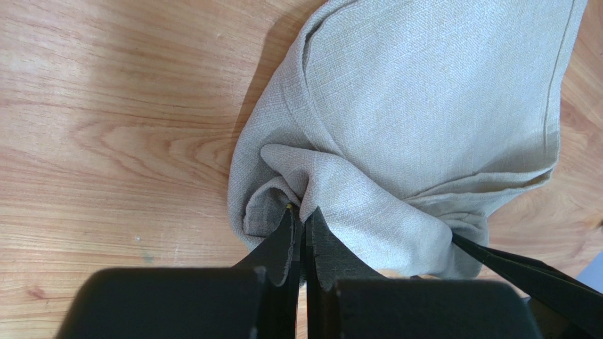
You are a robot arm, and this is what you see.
Input: Left/right offset of the large beige woven napkin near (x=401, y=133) with respect to the end effector?
Output: 6 centimeters to the right.
Input: Still short of the large beige woven napkin after the jaws advance 2.5 centimeters straight ahead?
Output: Yes.
